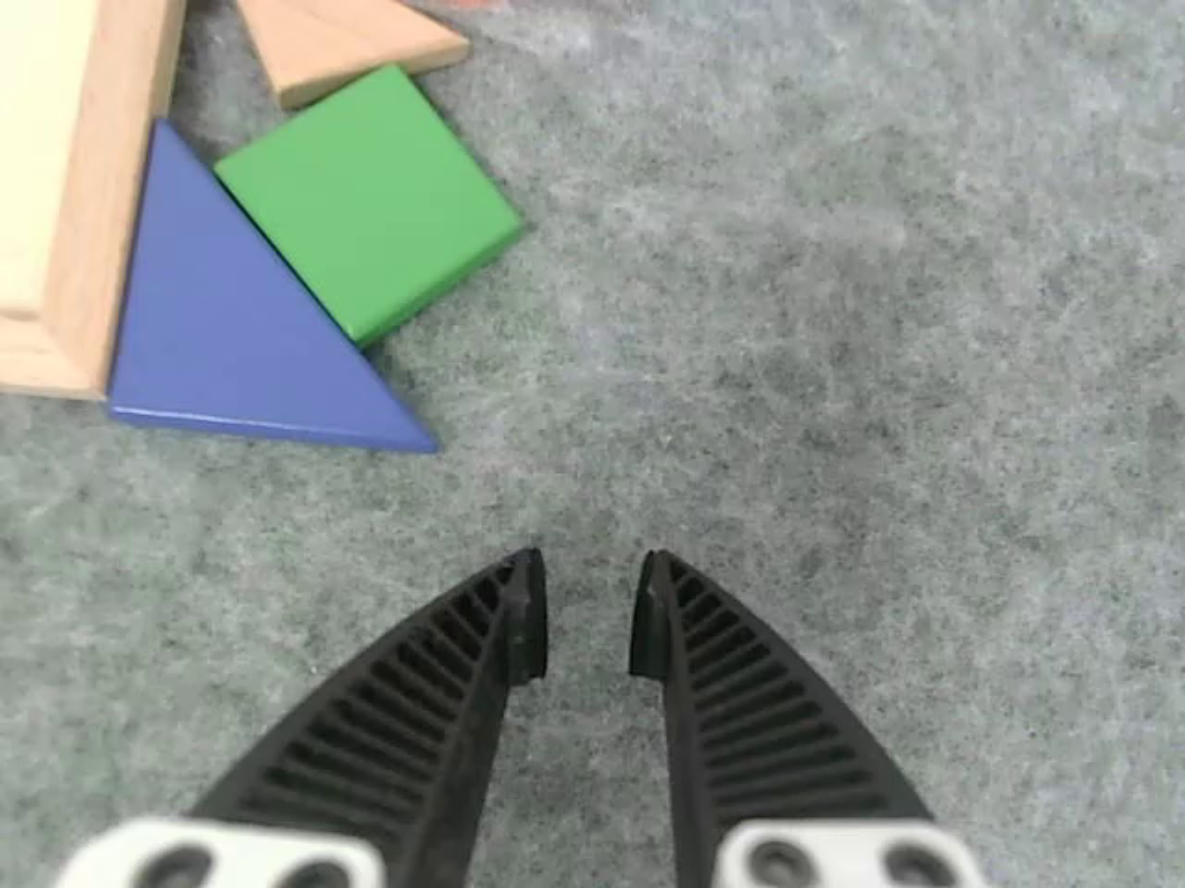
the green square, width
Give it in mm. I'd say 35 millimetres.
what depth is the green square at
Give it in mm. Looks like 137 millimetres.
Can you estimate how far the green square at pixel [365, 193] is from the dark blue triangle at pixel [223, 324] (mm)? Estimated: 31 millimetres.
